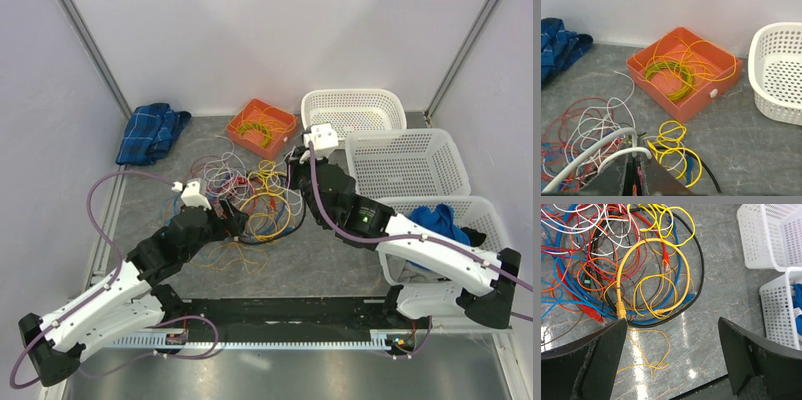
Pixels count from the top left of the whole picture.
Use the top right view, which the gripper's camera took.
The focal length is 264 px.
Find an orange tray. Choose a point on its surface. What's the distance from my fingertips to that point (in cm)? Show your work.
Where the fingertips would meet: at (635, 145), depth: about 14.9 cm
Orange tray: at (690, 106), depth: about 54.2 cm
Ahead = object depth - fingertip depth = 54.2 - 14.9 = 39.3 cm
Right of the fingertips: about 10.9 cm
Down from the fingertips: about -2.4 cm
Total distance = sqrt(ahead^2 + right^2 + down^2) = sqrt(39.3^2 + 10.9^2 + (-2.4)^2) = 40.9 cm
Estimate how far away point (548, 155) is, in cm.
57.5
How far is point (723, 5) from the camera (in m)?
0.603
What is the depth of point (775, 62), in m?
0.625
